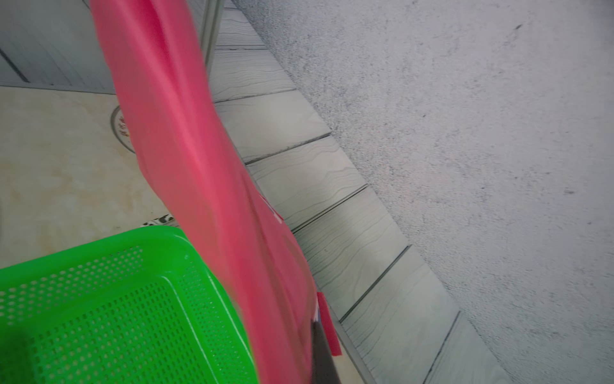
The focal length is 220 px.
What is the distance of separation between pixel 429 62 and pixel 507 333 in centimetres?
37.2

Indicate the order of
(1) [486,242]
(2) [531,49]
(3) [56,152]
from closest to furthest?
1. (2) [531,49]
2. (1) [486,242]
3. (3) [56,152]

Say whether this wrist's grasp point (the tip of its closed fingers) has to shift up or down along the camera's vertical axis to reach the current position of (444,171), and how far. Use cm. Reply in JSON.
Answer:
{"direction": "up", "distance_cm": 9.6}

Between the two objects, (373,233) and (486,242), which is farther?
(373,233)

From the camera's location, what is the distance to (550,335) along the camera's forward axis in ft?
0.88

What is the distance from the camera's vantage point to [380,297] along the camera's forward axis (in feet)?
1.38

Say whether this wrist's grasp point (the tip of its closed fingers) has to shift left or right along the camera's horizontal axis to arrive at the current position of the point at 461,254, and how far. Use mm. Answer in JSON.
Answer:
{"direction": "right", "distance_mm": 237}

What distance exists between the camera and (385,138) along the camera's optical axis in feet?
1.22

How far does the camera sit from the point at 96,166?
1.309 feet

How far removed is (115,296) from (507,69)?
1.946ft

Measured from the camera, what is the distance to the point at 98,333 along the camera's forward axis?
11.47 inches

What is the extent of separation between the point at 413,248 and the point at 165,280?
420 mm

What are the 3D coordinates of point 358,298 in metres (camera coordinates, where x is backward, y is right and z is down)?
(-0.450, 0.116, 0.185)

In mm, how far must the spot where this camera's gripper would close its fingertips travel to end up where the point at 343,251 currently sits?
374

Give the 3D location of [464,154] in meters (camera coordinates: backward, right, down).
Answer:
(-0.299, 0.225, -0.065)

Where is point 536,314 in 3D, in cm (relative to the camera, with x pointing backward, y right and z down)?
(-27.3, 29.9, 13.1)

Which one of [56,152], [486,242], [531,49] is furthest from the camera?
[56,152]

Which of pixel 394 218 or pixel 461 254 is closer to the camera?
pixel 461 254

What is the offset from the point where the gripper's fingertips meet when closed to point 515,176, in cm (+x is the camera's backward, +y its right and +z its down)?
(-17.1, 26.3, -8.2)

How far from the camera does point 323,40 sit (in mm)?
427

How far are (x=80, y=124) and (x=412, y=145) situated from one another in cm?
62.2

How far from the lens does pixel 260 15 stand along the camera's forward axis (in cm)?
52.5

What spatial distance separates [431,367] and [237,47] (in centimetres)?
76.4

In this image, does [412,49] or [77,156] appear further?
[77,156]

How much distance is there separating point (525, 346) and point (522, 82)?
314mm

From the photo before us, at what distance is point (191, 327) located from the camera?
34.4 cm

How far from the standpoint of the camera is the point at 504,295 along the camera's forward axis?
29.4 cm
